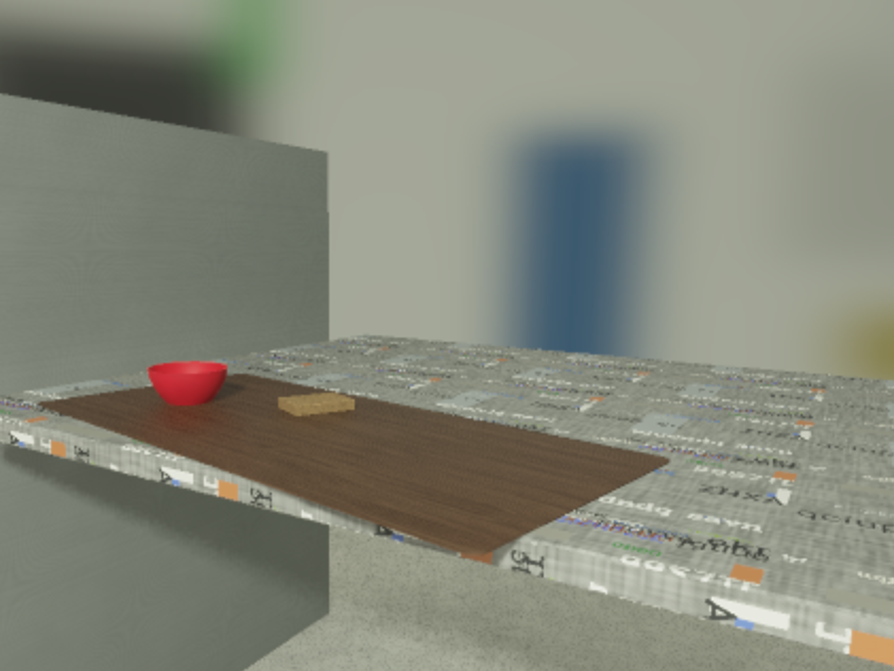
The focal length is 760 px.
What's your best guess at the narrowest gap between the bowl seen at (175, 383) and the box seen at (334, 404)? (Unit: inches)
3.2
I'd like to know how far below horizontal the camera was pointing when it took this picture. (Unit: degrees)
7
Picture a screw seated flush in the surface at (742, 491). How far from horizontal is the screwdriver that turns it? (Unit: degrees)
90
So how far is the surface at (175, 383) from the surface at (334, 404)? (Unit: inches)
7.8
